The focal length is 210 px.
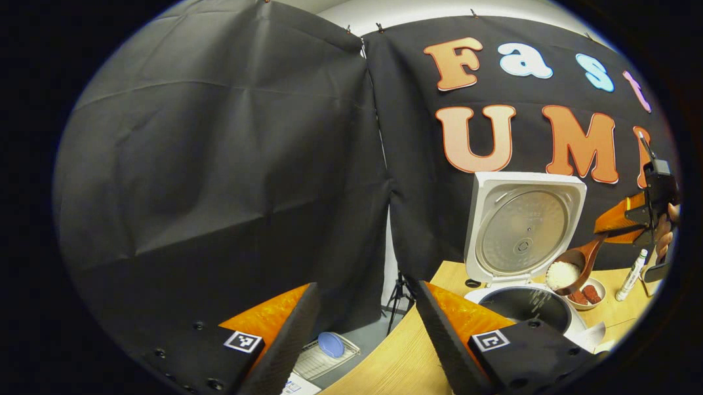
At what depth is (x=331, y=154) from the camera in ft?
2.393

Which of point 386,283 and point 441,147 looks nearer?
point 441,147

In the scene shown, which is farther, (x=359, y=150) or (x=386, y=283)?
(x=386, y=283)

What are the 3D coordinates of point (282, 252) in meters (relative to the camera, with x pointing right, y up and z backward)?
(-0.204, -0.182, -0.575)

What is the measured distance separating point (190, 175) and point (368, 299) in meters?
1.194

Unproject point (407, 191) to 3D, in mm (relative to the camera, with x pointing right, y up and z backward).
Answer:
(280, 34, -1020)

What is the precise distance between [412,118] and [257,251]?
91.4 cm

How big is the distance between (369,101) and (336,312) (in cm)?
122.3

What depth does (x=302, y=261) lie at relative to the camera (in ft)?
2.118

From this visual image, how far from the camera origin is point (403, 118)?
94.5 centimetres

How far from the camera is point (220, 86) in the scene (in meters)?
0.398

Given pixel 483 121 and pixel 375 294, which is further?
pixel 375 294

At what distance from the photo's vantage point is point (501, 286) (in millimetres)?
327

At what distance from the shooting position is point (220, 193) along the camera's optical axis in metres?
0.423

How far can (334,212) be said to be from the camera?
772 millimetres

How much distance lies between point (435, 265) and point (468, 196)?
504 millimetres

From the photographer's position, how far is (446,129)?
0.821 m

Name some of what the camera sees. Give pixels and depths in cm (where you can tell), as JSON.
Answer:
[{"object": "rice cooker", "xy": [522, 252], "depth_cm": 30.1}, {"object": "worktop", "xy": [392, 382]}]
